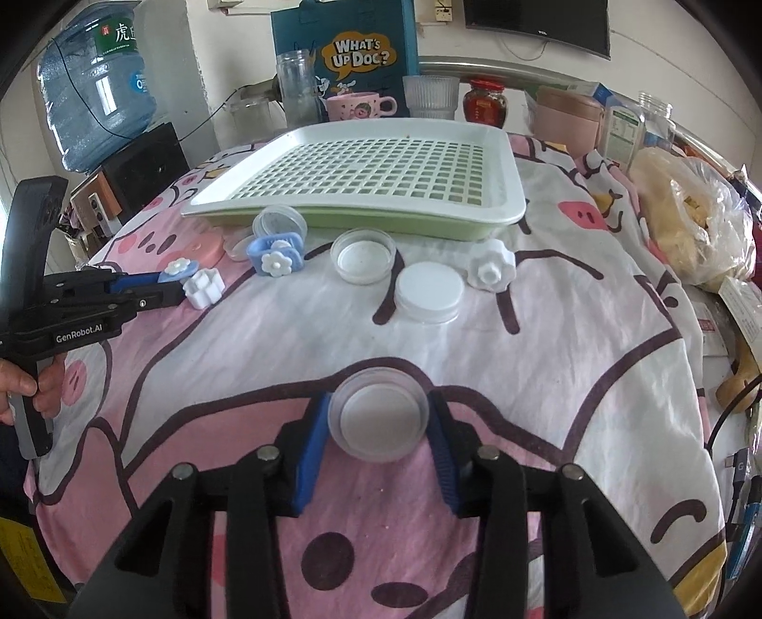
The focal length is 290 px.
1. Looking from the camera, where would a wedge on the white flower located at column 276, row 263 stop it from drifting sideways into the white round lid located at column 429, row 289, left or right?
right
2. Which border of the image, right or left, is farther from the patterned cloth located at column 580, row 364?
left
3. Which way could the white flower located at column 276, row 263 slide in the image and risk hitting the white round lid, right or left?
right
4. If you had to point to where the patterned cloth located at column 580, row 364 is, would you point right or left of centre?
right
